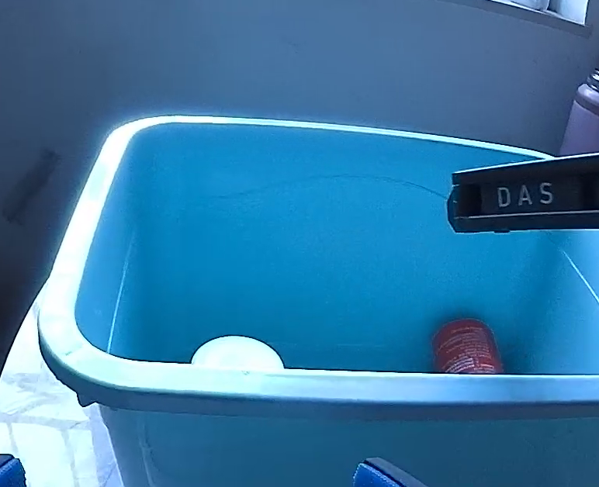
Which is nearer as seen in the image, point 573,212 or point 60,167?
point 573,212

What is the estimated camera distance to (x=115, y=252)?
0.950ft

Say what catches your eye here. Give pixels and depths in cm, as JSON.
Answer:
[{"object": "light blue plastic tub", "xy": [356, 390], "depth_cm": 19.2}, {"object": "red can", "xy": [466, 347], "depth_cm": 41.2}]

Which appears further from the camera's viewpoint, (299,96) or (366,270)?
(299,96)

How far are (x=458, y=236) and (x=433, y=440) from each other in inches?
8.90

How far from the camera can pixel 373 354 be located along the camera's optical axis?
0.452 metres

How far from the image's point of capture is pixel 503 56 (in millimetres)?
771

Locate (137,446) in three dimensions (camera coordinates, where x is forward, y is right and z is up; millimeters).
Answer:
(211, -62, -78)

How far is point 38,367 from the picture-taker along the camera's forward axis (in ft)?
1.330

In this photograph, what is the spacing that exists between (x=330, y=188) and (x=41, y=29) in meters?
0.524

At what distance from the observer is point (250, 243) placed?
15.72 inches

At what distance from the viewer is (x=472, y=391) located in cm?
19.9

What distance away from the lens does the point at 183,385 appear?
0.596 ft

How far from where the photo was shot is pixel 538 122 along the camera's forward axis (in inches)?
32.47

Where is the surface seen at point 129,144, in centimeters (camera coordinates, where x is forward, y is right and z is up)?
(33.4, -9.8, 6.0)

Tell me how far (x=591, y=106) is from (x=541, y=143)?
0.145m

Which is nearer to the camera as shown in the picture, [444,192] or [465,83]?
[444,192]

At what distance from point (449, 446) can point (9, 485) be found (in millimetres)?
168
